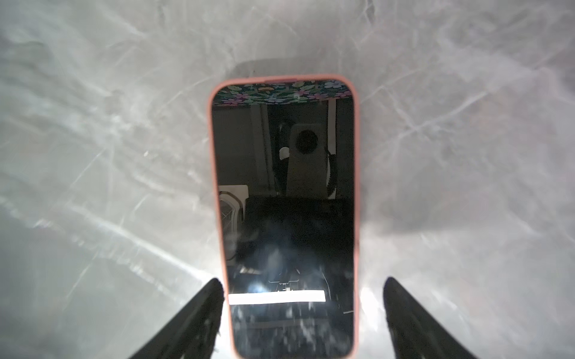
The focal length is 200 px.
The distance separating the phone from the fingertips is 1.6 inches.
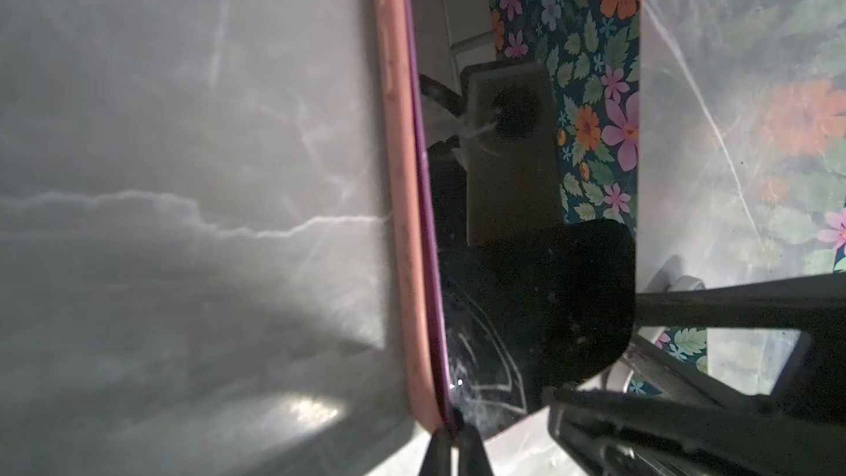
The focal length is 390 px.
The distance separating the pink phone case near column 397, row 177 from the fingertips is 2.5 inches.
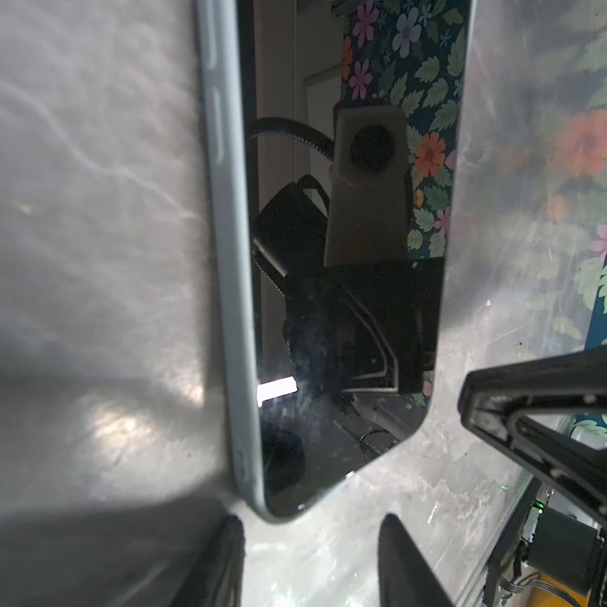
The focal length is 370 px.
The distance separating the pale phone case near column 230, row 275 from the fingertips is 2.5 inches.
